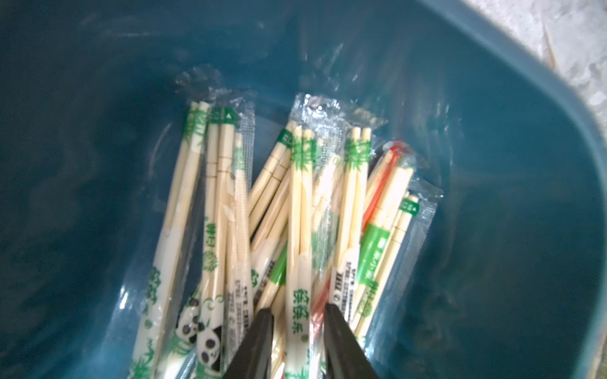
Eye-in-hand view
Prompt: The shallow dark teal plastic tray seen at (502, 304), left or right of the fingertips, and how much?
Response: 7.7 cm to the right

